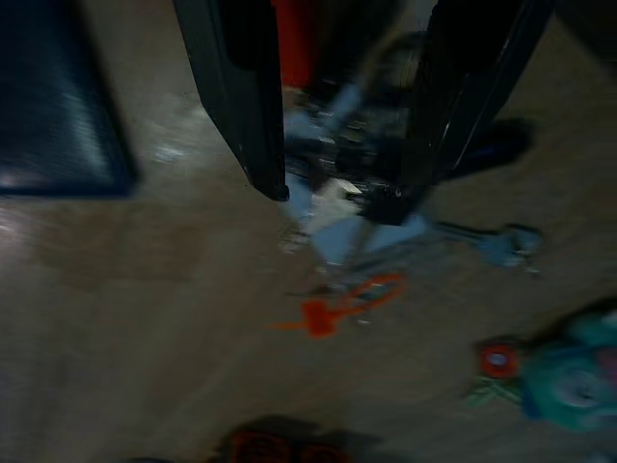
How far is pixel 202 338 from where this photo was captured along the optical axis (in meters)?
0.271

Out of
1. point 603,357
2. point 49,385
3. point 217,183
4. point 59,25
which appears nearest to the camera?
point 59,25

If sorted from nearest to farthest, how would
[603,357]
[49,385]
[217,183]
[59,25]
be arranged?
[59,25] → [217,183] → [603,357] → [49,385]

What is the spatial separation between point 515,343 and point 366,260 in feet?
0.479

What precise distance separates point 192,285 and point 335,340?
107mm

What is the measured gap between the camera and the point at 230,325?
25.9cm

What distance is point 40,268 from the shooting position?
0.216m

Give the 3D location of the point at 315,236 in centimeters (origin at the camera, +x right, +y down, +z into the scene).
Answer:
(0.5, -0.1, 19.9)

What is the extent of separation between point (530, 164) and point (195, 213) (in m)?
0.159

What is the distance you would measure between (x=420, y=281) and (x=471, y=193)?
0.066m

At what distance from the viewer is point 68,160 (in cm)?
16.2

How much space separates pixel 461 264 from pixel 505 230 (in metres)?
0.031

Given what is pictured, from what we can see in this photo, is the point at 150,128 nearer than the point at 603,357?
Yes

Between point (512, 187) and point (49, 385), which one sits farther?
point (49, 385)

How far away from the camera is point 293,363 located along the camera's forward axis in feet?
0.969

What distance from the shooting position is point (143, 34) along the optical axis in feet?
0.418

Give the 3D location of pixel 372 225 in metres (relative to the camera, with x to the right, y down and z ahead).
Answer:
(0.033, -0.007, 0.192)

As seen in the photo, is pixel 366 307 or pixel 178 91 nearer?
pixel 178 91

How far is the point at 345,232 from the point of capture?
195 mm

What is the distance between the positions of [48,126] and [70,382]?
0.257m

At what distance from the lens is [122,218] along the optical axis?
19.1 centimetres

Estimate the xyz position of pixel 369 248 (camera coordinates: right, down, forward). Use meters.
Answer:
(0.034, 0.005, 0.206)

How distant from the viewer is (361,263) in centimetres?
21.5
